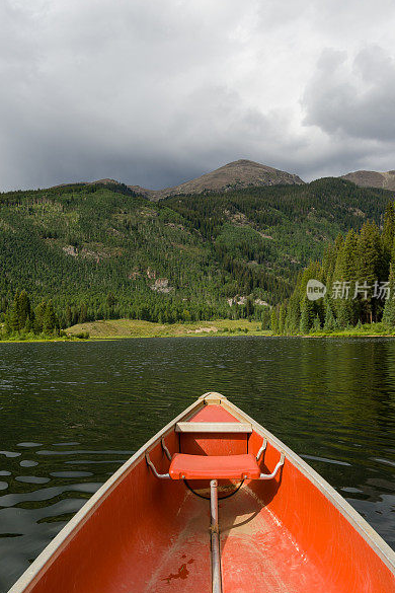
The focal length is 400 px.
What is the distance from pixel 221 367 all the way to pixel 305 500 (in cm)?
3964

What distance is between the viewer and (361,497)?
33.7 feet

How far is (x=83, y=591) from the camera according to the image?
4.99 m

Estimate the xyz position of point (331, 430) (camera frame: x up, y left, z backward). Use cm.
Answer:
(-571, -565, -1696)

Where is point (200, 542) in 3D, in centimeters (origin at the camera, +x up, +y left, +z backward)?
(-449, -4, -731)

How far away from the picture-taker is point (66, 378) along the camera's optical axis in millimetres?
37967

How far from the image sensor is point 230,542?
7.32 m

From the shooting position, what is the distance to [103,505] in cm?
601

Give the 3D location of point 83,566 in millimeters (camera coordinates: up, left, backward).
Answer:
(-3471, 1459, -5161)

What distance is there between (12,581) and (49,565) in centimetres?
370

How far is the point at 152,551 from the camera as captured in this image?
22.4ft

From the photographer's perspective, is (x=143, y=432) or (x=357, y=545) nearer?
(x=357, y=545)

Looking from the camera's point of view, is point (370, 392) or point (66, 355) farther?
point (66, 355)

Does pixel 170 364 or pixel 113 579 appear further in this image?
pixel 170 364

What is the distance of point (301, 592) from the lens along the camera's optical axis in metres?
5.83

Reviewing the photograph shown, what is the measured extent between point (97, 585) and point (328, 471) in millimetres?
8705

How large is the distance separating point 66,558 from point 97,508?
1064 millimetres

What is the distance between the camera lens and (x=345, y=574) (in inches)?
214

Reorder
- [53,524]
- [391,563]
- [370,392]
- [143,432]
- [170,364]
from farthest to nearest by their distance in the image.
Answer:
[170,364] > [370,392] > [143,432] > [53,524] > [391,563]

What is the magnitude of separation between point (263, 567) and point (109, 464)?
303 inches

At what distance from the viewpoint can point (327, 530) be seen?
6121 mm

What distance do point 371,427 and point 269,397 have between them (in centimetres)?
838

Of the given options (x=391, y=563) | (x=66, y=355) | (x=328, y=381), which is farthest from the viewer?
(x=66, y=355)
